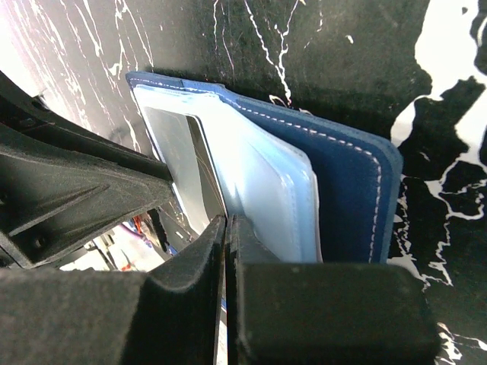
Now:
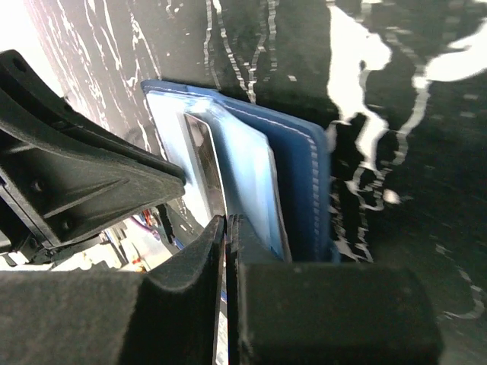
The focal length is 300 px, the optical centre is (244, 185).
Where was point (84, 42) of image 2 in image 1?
[57, 27]
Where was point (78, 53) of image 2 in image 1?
[51, 41]
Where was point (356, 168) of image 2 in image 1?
[450, 163]
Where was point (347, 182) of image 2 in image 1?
[430, 183]
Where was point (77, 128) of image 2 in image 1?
[48, 126]
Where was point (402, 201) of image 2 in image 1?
out of view
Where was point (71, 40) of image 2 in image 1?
[42, 27]
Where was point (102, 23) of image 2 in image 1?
[76, 0]
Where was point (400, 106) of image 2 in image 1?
out of view
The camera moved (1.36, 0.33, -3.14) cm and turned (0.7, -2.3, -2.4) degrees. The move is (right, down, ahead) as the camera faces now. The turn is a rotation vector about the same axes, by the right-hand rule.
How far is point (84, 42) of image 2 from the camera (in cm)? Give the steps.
Same point in image 1: (57, 27)
Lens distortion: small
Without the rotation = (57, 27) rotated by (-0.7, 2.3, 2.4) degrees = (81, 28)
Disparity in y = 28 - 42 = -14 px
Pixels from centre = 28 - 185 = -157 px
Depth = (focal length × move down - pixels from centre × move ahead) / disparity = (300 × 0.33 - (-157) × (-3.14)) / (-14) = (99 - 492.98) / (-14) = -393.98 / (-14) = 28.1 cm
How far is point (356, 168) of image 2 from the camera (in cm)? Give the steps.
Same point in image 1: (450, 163)
Lens distortion: small
Without the rotation = (450, 163) rotated by (-0.7, 2.3, 2.4) degrees = (469, 175)
Disparity in x = 469 - 356 = 113 px
Pixels from centre = 469 - 244 = 225 px
Depth = (focal length × move right - pixels from centre × move ahead) / disparity = (300 × 1.36 - 225 × (-3.14)) / 113 = (408 - (-706.5)) / 113 = 1114.5 / 113 = 9.9 cm
